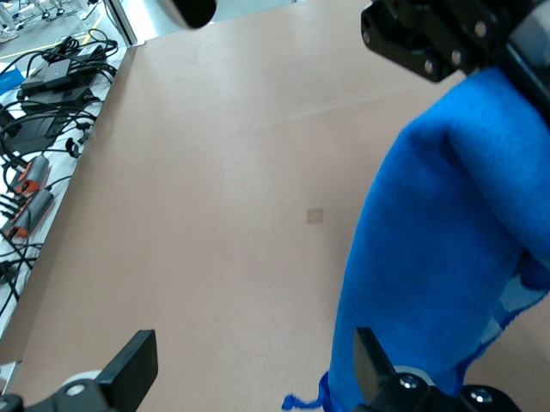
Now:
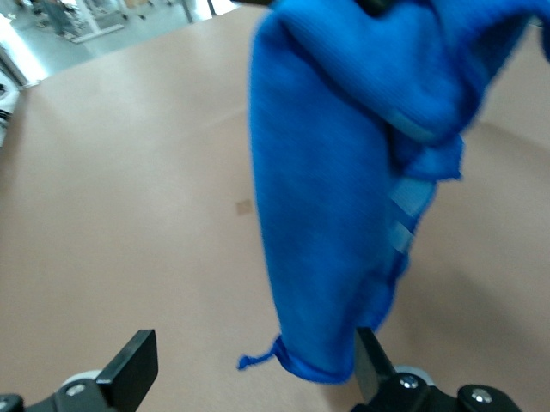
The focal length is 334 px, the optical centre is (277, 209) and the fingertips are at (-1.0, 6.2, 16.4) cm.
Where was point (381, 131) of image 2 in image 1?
[517, 255]
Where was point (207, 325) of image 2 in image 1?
[256, 330]
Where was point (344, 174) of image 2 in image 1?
[456, 286]
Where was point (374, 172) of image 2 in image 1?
[492, 293]
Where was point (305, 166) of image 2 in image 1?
[414, 266]
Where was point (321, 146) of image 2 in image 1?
[440, 252]
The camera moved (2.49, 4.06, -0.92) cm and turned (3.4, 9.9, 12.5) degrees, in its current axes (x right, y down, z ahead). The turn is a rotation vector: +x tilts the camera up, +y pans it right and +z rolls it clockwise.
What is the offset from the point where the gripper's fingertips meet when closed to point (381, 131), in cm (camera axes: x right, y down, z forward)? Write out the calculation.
Same point in image 1: (517, 255)
Lens distortion: small
Corrected for the turn = (517, 255) rotated by (-3.4, -9.9, -12.5) degrees = (445, 227)
Parallax in y = 227 - 131 = 96 px
Pixels from centre = 227 - 209 = 18 px
Depth = (focal length * move down - pixels from centre * move ahead) / parallax = (334 * 4.06 - 18 * (-0.92)) / 96 = (1356.04 - (-16.56)) / 96 = 1372.6 / 96 = 14.3 cm
Right of the camera = (x - centre x) * depth / focal length = (381 - 277) * 14.3 / 334 = 4.5 cm
Down from the camera = (y - centre y) * depth / focal length = (131 - 209) * 14.3 / 334 = -3.3 cm
From the fingertips = (right, down, depth) - fingertips = (4.5, -3.3, 14.3) - (-1.0, 6.2, 16.4) = (5.5, -9.5, -2.1) cm
If I closed now, would that point be between the fingertips? no
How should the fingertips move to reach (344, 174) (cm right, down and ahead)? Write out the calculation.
Same point in image 1: (456, 286)
Lens distortion: small
Corrected for the turn = (456, 286) rotated by (-3.4, -9.9, -12.5) degrees = (403, 268)
Parallax in y = 268 - 174 = 94 px
Pixels from centre = 268 - 209 = 59 px
Depth = (focal length * move down - pixels from centre * move ahead) / parallax = (334 * 4.06 - 59 * (-0.92)) / 94 = (1356.04 - (-54.28)) / 94 = 1410.32 / 94 = 15.0 cm
Right of the camera = (x - centre x) * depth / focal length = (344 - 277) * 15.0 / 334 = 3.0 cm
Down from the camera = (y - centre y) * depth / focal length = (174 - 209) * 15.0 / 334 = -1.6 cm
From the fingertips = (right, down, depth) - fingertips = (3.0, -1.6, 15.0) - (-1.0, 6.2, 16.4) = (4.0, -7.8, -1.4) cm
If I closed now, would that point be between the fingertips? no
